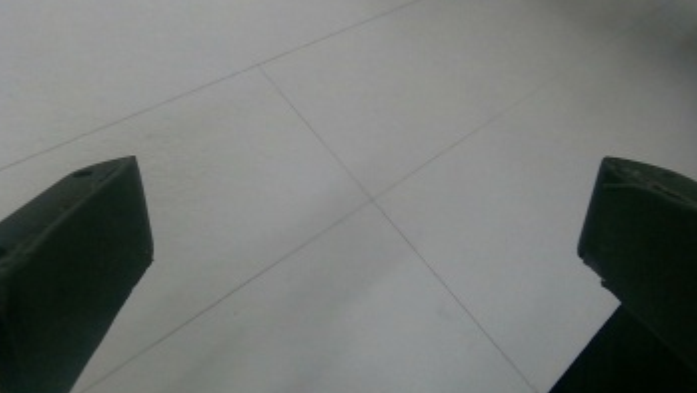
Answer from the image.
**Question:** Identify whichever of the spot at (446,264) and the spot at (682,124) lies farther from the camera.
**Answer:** the spot at (682,124)

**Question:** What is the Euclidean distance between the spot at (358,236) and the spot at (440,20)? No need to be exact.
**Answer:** 16 centimetres

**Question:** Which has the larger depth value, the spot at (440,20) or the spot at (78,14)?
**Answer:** the spot at (440,20)

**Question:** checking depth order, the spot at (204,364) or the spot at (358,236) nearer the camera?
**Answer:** the spot at (204,364)

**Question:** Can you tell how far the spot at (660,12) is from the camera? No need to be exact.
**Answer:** 34 centimetres

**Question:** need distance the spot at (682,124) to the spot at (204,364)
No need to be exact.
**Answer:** 31 centimetres

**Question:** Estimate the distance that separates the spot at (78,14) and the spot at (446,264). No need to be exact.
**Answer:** 21 centimetres

